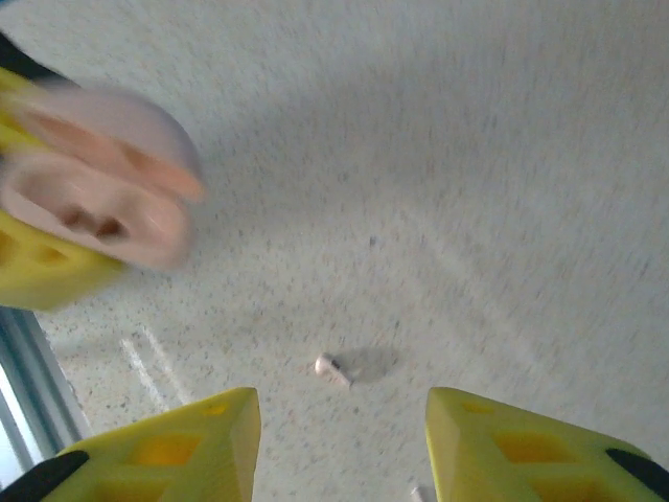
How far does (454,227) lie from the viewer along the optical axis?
345 millimetres

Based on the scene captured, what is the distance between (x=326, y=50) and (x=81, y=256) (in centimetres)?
35.4

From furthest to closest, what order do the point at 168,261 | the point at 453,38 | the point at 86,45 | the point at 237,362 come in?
the point at 86,45 → the point at 453,38 → the point at 237,362 → the point at 168,261

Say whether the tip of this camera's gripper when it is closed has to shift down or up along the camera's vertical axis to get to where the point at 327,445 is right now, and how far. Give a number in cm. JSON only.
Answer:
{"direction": "down", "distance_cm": 11.1}

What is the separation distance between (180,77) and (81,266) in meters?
0.353

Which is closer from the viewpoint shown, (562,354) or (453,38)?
(562,354)

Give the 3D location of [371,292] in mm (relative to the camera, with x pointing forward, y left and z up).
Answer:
(338, -29, -31)

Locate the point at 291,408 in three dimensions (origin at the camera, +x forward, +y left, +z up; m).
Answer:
(0.322, 0.035, -0.121)

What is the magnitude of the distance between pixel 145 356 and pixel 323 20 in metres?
0.357

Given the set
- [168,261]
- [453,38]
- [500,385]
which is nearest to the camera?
[168,261]

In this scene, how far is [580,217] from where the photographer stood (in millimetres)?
337

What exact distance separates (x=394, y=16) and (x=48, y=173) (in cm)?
38.8

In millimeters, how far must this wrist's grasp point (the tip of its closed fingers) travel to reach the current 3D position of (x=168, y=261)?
62

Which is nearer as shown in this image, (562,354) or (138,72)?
(562,354)

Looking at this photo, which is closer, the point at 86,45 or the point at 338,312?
the point at 338,312

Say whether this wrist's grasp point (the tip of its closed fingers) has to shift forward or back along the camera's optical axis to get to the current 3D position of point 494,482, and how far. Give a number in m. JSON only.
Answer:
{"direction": "back", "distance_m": 0.038}

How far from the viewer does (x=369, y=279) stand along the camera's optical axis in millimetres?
341

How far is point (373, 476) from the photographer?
0.305m

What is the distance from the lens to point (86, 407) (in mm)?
337

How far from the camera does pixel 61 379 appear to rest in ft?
1.134

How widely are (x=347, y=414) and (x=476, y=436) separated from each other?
0.268 metres

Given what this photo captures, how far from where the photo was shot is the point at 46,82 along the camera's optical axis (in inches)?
4.55

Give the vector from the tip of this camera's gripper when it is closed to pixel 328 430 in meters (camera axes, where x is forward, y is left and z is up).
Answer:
(0.223, 0.007, -0.101)

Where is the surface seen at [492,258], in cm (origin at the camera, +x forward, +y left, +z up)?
(33.6, -12.9, -0.3)

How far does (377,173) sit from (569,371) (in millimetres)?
221

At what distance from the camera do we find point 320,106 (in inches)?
15.09

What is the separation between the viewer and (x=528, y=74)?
1.221 ft
